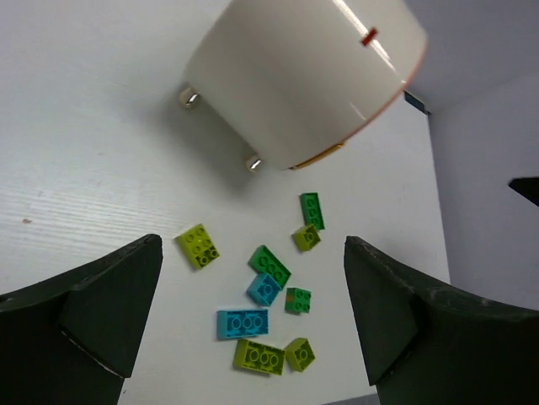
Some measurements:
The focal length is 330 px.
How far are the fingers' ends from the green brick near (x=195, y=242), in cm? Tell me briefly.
26.1 cm.

